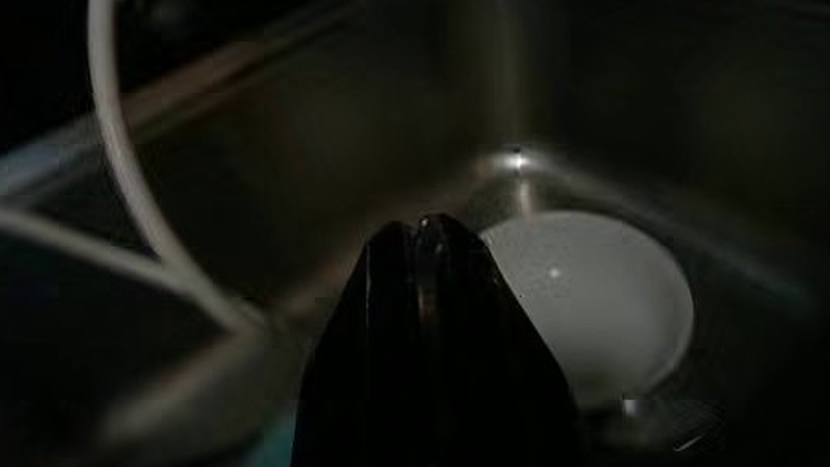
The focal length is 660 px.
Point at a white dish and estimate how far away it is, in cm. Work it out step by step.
Location: (606, 296)
Edge pixels: (557, 211), (656, 383)
Size in the image = √((656 - 557)² + (383 - 211)²) = 198 px
True size ≈ 12.9 cm
Depth = focal length × true size / size in the image = 660 × 12.9 / 198 = 43.0 cm
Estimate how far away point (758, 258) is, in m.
0.436
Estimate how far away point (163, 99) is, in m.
0.403
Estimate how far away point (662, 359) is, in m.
0.393
